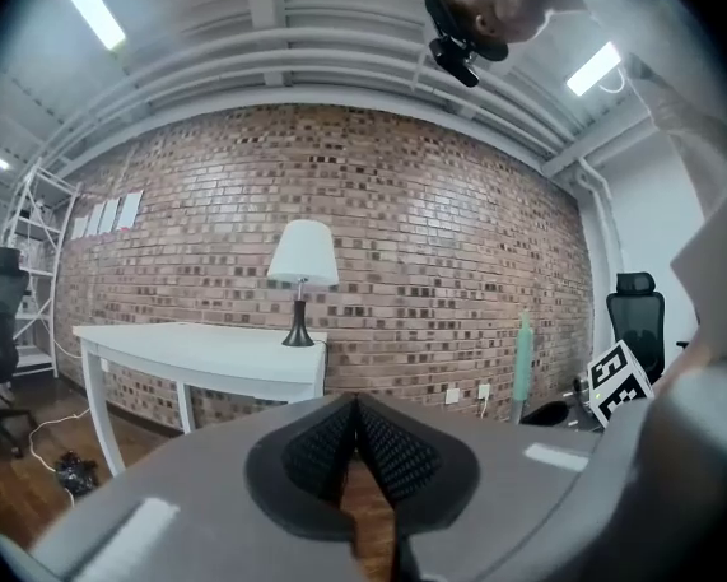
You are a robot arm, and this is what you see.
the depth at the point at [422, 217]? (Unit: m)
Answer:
1.105 m
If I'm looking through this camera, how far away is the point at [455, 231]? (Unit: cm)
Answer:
114.0 cm
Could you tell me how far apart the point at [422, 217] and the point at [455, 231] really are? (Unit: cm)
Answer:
23.9 cm
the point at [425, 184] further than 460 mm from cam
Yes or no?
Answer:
Yes
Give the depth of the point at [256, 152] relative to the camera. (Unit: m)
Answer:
0.970 m
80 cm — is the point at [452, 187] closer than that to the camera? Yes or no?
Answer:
No
